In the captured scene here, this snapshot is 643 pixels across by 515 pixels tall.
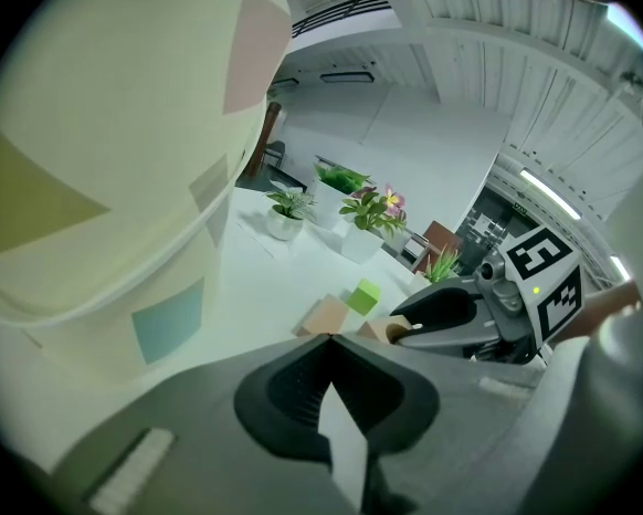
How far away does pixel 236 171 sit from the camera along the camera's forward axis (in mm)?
67

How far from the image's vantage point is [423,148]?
70.96 inches

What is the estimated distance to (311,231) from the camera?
342 millimetres

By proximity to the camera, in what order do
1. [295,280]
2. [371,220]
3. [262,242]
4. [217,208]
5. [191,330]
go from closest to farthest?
[217,208], [191,330], [295,280], [262,242], [371,220]

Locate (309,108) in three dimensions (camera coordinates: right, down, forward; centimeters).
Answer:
(-26.8, -306.9, 274.1)

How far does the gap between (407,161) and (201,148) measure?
2.65 m

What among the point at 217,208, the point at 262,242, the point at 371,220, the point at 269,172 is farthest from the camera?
the point at 269,172

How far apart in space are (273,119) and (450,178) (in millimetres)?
2659

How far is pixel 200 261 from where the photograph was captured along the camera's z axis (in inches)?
2.82

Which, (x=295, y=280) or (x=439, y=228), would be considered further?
(x=439, y=228)

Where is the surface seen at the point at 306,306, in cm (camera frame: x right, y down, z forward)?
(-1.6, 5.2, 17.3)

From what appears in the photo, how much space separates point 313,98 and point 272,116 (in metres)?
1.47

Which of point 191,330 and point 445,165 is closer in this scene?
point 191,330

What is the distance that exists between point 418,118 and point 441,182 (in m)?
1.02

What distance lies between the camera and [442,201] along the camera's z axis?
1811 mm

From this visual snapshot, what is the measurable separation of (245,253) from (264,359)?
0.501ft

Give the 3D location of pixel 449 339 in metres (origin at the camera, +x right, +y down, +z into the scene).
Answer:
(0.112, 0.074, 0.117)

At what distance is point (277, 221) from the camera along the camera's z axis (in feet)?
0.76

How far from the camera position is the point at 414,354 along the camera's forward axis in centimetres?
6.6

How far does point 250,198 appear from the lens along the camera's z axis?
35.2 centimetres

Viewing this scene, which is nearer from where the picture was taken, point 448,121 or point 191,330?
point 191,330

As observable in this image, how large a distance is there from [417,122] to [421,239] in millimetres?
1747

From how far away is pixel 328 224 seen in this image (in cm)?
39.3
